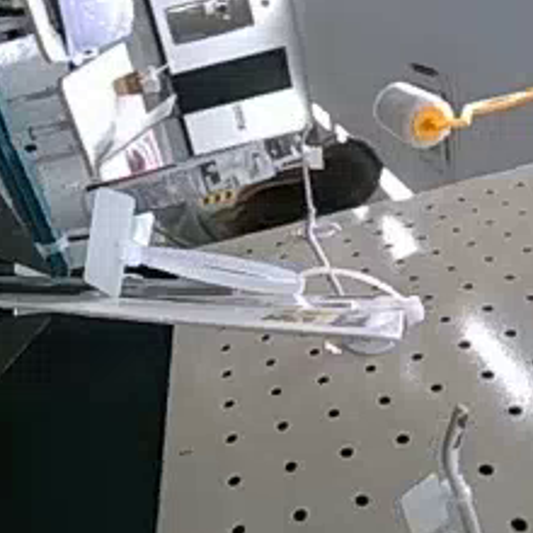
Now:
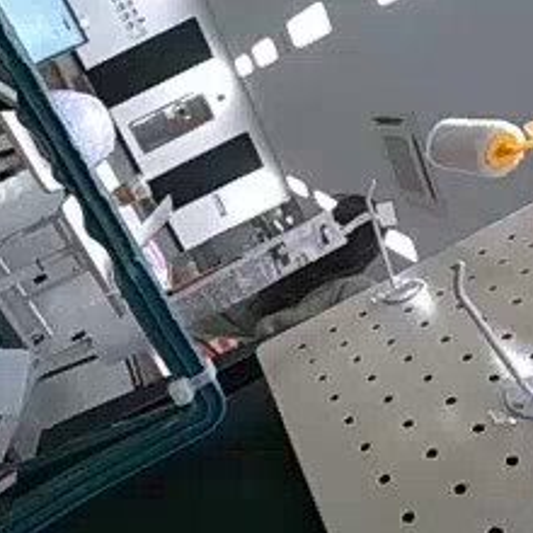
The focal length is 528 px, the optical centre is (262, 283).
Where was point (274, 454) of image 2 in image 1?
[167, 343]
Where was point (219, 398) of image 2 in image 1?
[65, 267]
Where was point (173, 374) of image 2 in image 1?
[31, 237]
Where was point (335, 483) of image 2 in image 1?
[191, 369]
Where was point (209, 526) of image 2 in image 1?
[94, 386]
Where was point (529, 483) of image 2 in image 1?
[325, 397]
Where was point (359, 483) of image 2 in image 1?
[208, 373]
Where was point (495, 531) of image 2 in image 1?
[284, 425]
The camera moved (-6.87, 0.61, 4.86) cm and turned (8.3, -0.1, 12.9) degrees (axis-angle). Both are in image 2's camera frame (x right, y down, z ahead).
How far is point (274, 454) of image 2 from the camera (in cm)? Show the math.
Match in image 1: (167, 343)
Lens distortion: small
Without the rotation = (167, 343) rotated by (-8.3, 0.1, -12.9) degrees = (190, 442)
Shift in x = 190 - 274 = -84 px
Pixels from centre = 190 - 262 = -72 px
Depth = (focal length * move right - pixels from centre * move ahead) / shift = (528 * (-6.87) - (-72) * 4.86) / (-84) = (-3627.36 - (-349.92)) / (-84) = -3277.44 / (-84) = 39.0 cm
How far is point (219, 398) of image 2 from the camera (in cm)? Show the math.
Match in image 1: (65, 267)
Lens distortion: small
Without the rotation = (65, 267) rotated by (-8.3, 0.1, -12.9) degrees = (74, 388)
Shift in x = 74 - 219 = -145 px
Pixels from centre = 74 - 262 = -188 px
Depth = (focal length * move right - pixels from centre * move ahead) / shift = (528 * (-6.87) - (-188) * 4.86) / (-145) = (-3627.36 - (-913.68)) / (-145) = -2713.68 / (-145) = 18.7 cm
